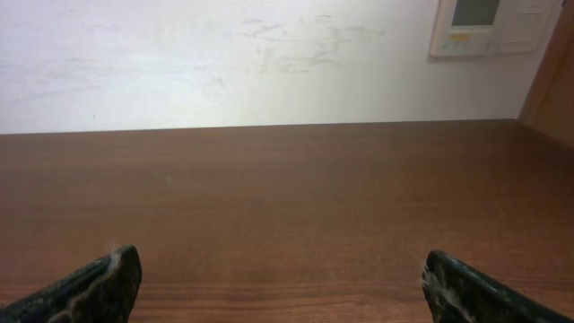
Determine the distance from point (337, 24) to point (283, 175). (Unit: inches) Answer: Around 12 inches, point to point.
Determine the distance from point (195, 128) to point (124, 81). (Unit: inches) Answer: Around 6 inches, point to point.
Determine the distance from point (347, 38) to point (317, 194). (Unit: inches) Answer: Around 13 inches, point to point.
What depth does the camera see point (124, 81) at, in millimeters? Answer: It's roughly 566 millimeters from the lens.
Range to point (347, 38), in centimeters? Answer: About 55 centimeters from the camera.
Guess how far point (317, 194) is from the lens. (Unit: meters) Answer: Point (317, 194) sits about 0.42 meters away.
